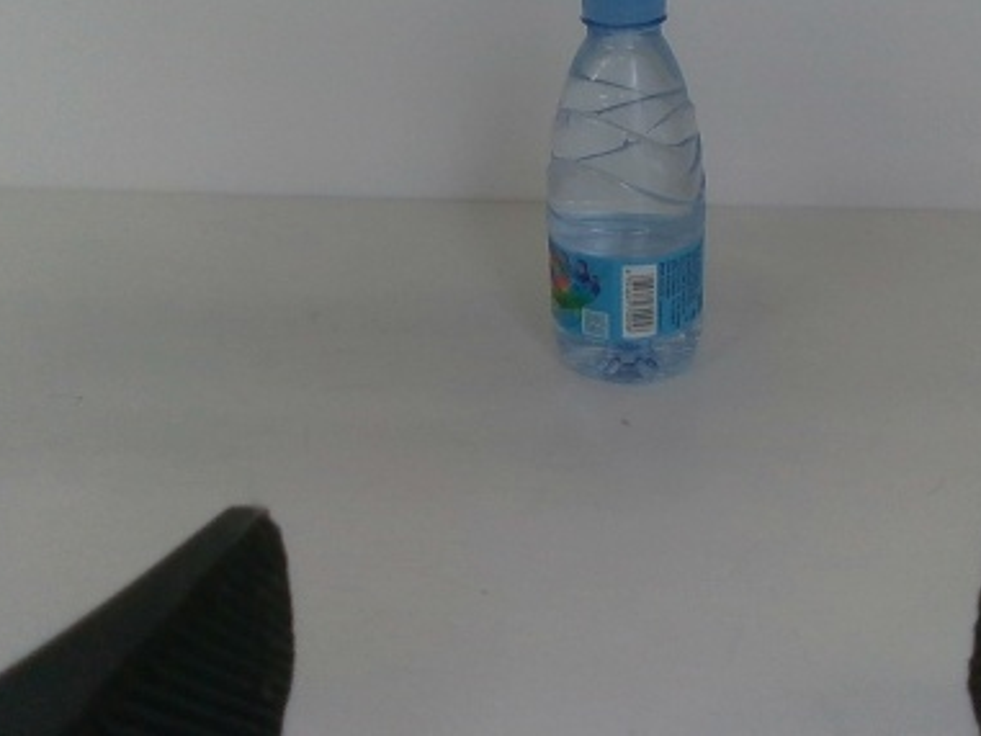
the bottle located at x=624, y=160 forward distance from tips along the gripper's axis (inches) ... 13.3
